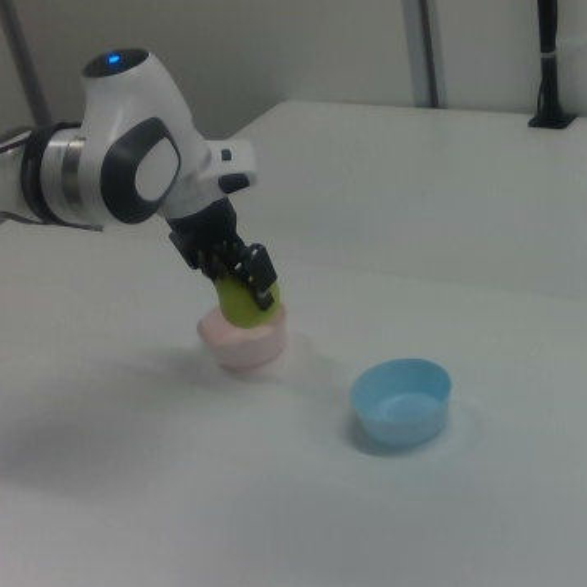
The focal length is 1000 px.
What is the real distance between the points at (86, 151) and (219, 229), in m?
0.20
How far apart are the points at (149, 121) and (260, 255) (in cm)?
21.8
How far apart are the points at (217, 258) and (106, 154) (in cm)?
23.9
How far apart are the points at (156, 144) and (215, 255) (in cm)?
20.6
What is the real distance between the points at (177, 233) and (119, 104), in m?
0.20
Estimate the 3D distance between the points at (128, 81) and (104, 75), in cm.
2.4
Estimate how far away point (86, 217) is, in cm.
100.4
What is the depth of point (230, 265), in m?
1.19
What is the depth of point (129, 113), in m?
1.00
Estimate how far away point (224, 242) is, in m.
1.16
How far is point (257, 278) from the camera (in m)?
1.18
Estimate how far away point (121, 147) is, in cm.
97.8
